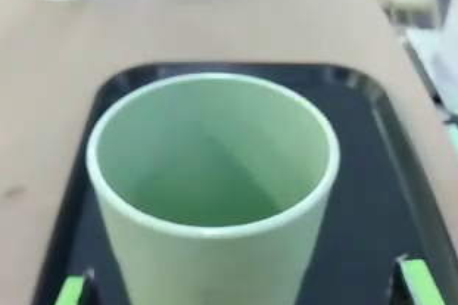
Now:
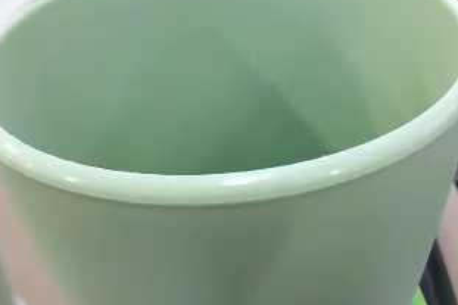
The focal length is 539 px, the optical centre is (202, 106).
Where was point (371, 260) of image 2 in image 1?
out of view
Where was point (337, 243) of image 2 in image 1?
on the gripper
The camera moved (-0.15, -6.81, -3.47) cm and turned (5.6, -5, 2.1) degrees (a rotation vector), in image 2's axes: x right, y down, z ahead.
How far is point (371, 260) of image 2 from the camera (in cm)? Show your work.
Same point in image 1: out of view, so can't triangulate
Depth by eye: about 6.8 cm
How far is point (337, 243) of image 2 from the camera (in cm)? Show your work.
Same point in image 1: it moves with the camera, so can't triangulate
Depth by eye: about 6.3 cm
